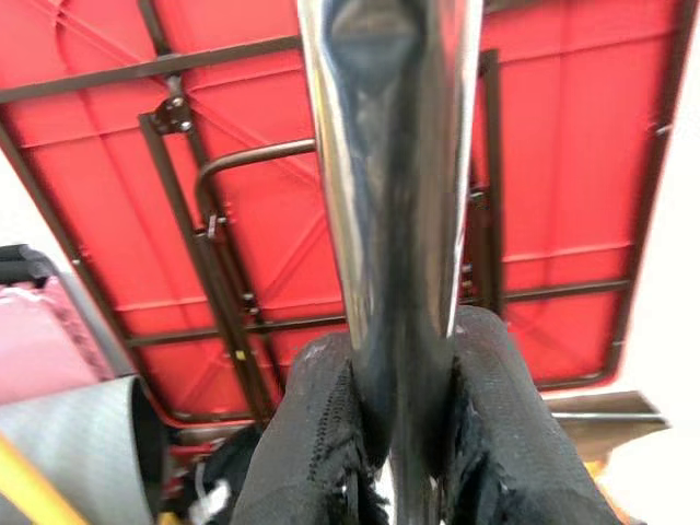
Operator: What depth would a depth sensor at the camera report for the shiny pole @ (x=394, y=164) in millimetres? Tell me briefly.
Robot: I'd estimate 68 mm.
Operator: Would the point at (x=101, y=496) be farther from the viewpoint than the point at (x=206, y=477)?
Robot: No.
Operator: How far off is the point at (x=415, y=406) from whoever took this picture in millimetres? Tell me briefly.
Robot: It's about 70 mm away.
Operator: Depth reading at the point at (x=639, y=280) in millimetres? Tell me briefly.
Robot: Estimated at 695 mm.
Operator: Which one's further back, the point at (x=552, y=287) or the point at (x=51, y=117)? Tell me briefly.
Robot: The point at (x=552, y=287) is more distant.
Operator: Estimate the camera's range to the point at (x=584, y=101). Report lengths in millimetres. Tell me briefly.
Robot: 558 mm or so.
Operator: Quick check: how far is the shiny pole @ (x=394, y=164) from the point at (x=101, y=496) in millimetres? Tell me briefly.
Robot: Looks like 828 mm.
